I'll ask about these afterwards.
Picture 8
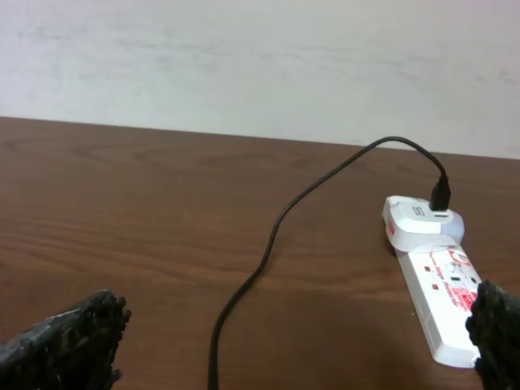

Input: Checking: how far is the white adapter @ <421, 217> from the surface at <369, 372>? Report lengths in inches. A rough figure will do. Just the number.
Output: 6
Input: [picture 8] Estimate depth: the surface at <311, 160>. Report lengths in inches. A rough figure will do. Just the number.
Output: 21
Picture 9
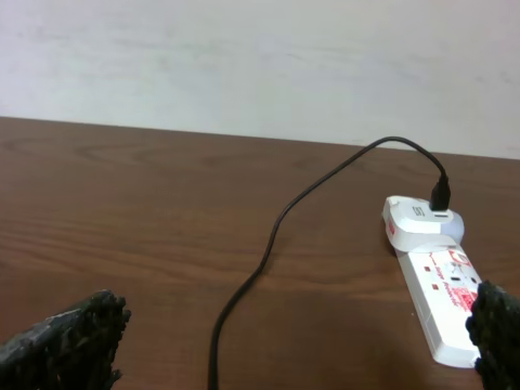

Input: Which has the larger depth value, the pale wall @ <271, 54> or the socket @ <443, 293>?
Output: pale wall
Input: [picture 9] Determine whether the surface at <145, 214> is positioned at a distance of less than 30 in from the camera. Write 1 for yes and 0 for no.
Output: 1
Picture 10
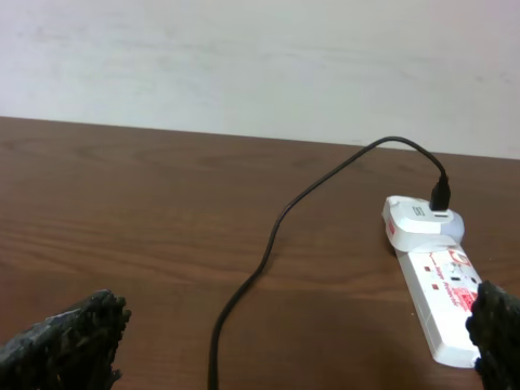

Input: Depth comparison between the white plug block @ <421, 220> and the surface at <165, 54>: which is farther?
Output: surface at <165, 54>
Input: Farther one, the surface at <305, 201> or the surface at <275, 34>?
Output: surface at <275, 34>
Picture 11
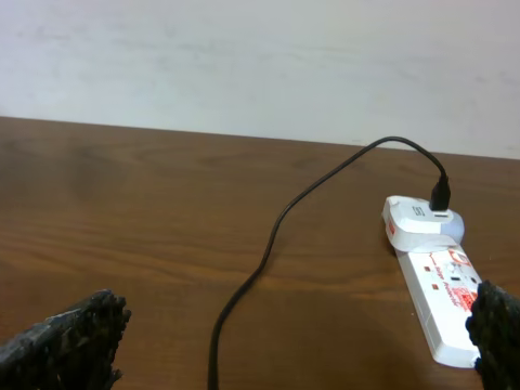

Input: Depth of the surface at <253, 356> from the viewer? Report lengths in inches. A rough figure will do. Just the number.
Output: 10
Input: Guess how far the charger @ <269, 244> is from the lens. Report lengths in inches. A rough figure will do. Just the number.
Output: 14
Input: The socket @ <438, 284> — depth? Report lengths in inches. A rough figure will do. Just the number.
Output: 11
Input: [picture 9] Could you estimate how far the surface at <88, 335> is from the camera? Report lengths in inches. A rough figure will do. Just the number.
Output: 3
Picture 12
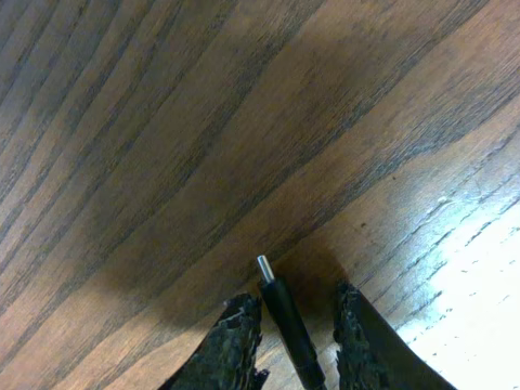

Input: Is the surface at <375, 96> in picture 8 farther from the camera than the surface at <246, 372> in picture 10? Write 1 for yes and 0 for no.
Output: 1
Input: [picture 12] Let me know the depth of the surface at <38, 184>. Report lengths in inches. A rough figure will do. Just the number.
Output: 4
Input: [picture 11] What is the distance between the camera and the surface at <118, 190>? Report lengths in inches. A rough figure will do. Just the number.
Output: 18
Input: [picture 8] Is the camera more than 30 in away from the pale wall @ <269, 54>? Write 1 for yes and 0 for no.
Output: 0
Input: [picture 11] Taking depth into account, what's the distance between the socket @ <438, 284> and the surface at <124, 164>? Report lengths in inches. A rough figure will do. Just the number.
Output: 17
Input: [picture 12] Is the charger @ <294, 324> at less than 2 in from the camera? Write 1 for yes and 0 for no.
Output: 0
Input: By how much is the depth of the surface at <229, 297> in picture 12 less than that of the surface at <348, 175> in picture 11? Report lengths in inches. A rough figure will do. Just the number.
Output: 16
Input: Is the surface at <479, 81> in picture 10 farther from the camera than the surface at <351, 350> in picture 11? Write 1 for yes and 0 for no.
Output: 1
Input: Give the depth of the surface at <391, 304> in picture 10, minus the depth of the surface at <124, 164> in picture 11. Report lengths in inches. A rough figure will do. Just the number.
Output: -9
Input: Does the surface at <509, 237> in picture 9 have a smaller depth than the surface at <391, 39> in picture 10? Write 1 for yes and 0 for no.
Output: 1
